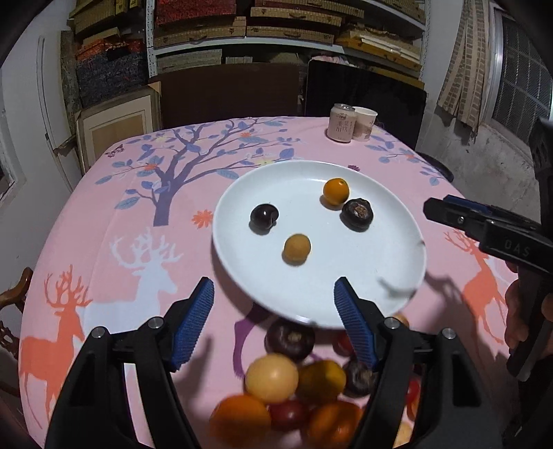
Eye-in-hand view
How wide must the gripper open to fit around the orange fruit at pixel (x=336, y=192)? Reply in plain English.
The span of the orange fruit at pixel (x=336, y=192) from edge to edge is 3.7 centimeters.
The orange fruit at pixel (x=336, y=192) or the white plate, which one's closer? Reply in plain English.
The nearer to the camera, of the white plate and the orange fruit at pixel (x=336, y=192), is the white plate.
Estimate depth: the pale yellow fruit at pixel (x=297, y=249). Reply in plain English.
The picture puts the pale yellow fruit at pixel (x=297, y=249) at a depth of 21.3 centimeters.
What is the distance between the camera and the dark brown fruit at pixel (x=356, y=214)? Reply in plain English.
Seen from the camera, the dark brown fruit at pixel (x=356, y=214) lies at a depth of 25.7 centimeters.
